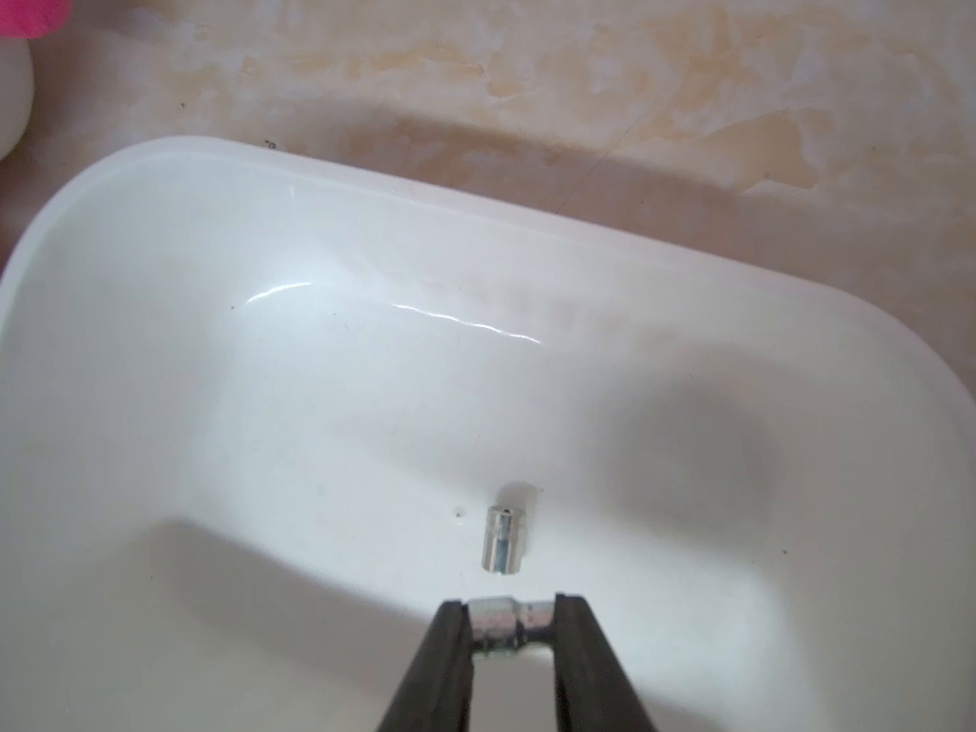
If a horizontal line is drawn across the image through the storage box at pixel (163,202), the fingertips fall below it.
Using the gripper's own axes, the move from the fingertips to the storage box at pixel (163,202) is 10.6 cm left, 7.4 cm up and 7.9 cm forward.
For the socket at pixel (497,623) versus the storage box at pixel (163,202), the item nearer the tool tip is the socket.
